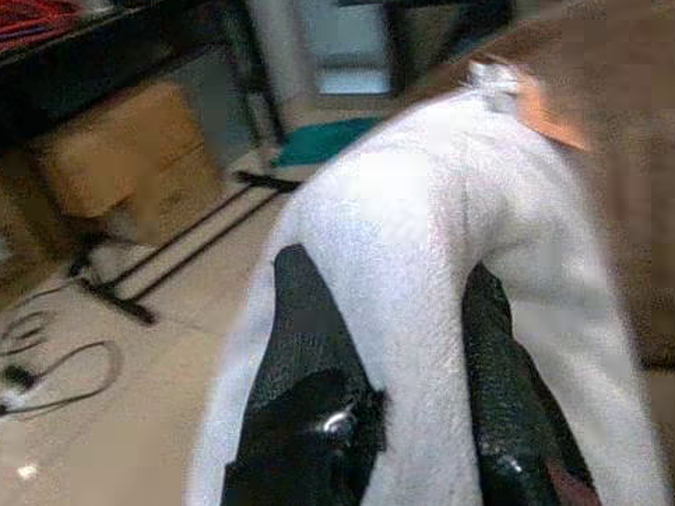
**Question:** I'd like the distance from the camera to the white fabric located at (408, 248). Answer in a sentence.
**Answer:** From the viewpoint of this photo, the white fabric located at (408, 248) is 2.5 inches away.

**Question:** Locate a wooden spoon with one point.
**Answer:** This photo doesn't show any wooden spoon.

